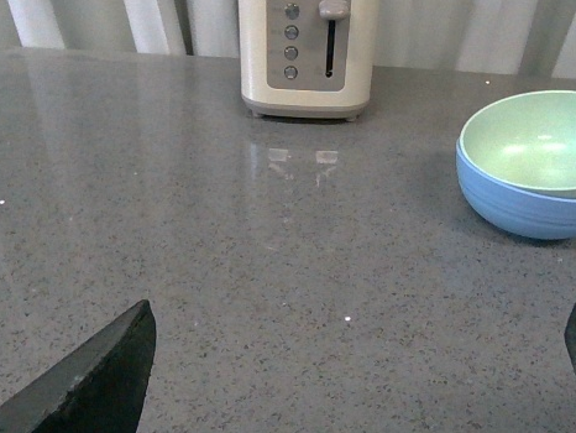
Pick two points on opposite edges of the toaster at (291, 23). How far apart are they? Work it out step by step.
Physical size ≈ 14.7 cm
Opposite edges: (239, 22), (375, 27)
Size in the image = √((375 − 239)² + (27 − 22)²) = 136 px
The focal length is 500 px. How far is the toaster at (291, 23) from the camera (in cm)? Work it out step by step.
Distance from the camera = focal length × physical size / size in the image = 500 × 14.7 / 136 = 54.0 cm
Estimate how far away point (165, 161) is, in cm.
48.8
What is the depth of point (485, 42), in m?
0.755
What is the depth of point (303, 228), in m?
0.398
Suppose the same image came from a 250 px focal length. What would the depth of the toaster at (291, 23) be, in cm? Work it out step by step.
Distance from the camera = focal length × physical size / size in the image = 250 × 14.7 / 136 = 27.0 cm
